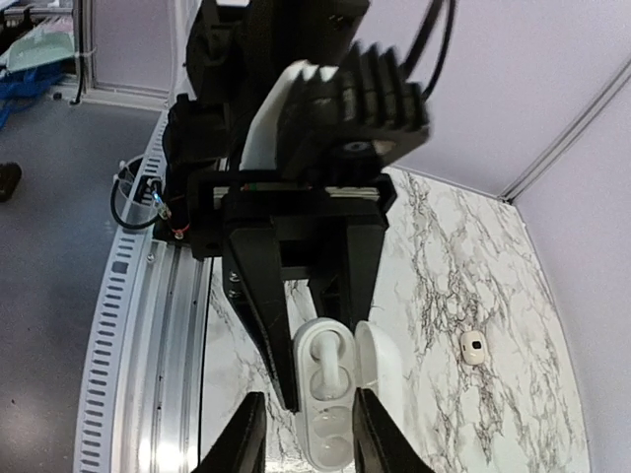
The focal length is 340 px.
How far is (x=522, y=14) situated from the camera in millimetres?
426

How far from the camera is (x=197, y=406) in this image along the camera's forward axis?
30.5 centimetres

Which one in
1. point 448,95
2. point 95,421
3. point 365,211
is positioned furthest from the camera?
point 448,95

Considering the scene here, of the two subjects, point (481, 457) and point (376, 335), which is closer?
point (376, 335)

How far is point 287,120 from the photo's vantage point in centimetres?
9.3

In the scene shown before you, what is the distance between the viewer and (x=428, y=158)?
71.9 centimetres

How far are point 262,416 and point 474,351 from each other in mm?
444

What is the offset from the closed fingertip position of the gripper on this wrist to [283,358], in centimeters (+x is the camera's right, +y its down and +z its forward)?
(-1.1, -0.4, 3.3)

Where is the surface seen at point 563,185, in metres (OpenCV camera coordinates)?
(0.616, -0.116, 0.653)

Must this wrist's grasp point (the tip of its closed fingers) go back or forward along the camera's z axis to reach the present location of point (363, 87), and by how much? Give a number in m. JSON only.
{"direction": "back", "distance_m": 0.022}

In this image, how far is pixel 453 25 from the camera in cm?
46.0

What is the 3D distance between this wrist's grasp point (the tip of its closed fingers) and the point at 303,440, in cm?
4.0

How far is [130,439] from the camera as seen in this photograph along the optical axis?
260mm

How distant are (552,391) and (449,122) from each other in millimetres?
571

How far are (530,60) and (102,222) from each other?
777 mm

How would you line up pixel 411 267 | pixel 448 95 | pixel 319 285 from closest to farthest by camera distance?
1. pixel 319 285
2. pixel 411 267
3. pixel 448 95

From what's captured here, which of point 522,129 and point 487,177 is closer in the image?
point 522,129

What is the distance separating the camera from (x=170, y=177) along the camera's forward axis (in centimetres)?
41.1

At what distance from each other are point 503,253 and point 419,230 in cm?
22.6

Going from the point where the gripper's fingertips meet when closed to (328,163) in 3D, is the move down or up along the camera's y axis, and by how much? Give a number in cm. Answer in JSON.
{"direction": "up", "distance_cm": 7.4}

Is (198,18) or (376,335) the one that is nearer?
(376,335)

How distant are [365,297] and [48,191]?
1.472ft

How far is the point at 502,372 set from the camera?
45.7 cm

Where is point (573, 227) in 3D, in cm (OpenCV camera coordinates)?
(61.0, -1.6, 61.6)

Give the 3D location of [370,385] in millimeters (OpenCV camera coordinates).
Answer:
(23, 55, 113)

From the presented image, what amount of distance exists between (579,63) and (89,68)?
3.130 ft

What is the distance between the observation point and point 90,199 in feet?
1.273
